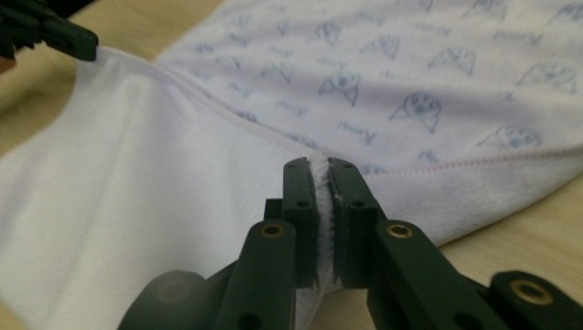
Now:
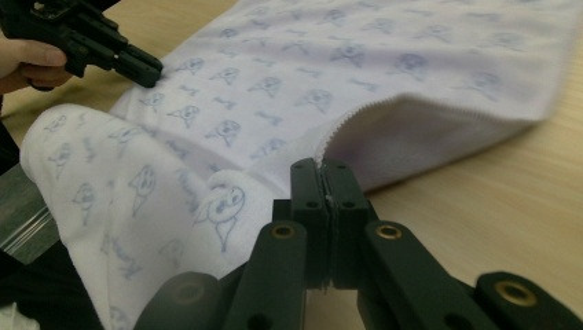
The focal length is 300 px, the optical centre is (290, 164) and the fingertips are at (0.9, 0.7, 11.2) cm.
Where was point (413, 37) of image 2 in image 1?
[424, 65]
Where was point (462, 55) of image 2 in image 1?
[490, 97]
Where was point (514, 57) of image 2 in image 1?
[562, 103]
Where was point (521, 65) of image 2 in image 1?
[569, 117]
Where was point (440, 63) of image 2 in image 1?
[459, 108]
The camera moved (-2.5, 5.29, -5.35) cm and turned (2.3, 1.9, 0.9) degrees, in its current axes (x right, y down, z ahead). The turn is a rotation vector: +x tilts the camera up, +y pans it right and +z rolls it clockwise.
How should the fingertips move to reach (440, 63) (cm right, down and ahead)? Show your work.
Same point in image 1: (459, 108)
Lens distortion: small
With the camera's turn undone = (459, 108) rotated by (-2.3, -1.9, -0.9) degrees = (444, 119)
Parallax in y = 119 - 63 = 56 px
Pixels from centre = 119 - 164 = -45 px
Depth = (focal length × move down - pixels from centre × move ahead) / parallax = (300 × 5.29 - (-45) × (-5.35)) / 56 = (1587 - 240.75) / 56 = 1346.25 / 56 = 24.0 cm
Right of the camera = (x - centre x) × depth / focal length = (440 - 290) × 24.0 / 300 = 12.0 cm
Down from the camera = (y - centre y) × depth / focal length = (63 - 164) × 24.0 / 300 = -8.1 cm
From the fingertips = (right, down, depth) - fingertips = (12.0, -8.1, 24.0) - (0.9, 0.7, 11.2) = (11.1, -8.8, 12.8) cm
Between the fingers? no
